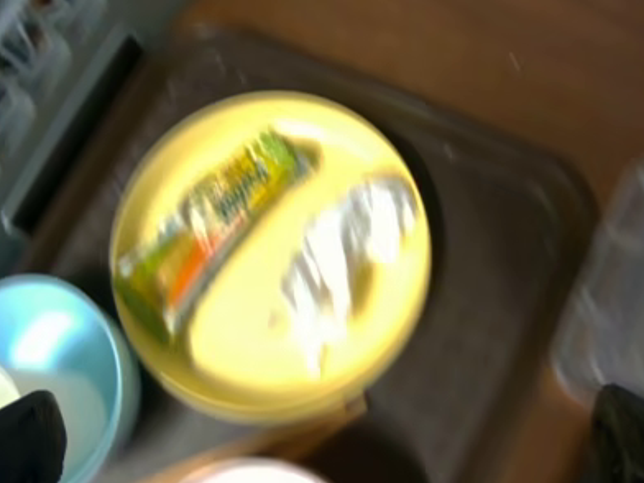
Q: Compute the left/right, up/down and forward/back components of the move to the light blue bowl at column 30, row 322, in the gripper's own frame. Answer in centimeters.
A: 17.2 cm left, then 10.5 cm down, then 19.5 cm forward.
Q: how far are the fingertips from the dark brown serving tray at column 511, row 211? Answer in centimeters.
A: Approximately 24.2 cm.
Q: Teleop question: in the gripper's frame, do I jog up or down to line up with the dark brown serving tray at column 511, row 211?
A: Down.
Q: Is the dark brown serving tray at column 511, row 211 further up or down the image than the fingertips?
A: Up.
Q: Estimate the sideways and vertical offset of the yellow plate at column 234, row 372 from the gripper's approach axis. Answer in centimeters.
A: 4.8 cm left, then 12.5 cm down.
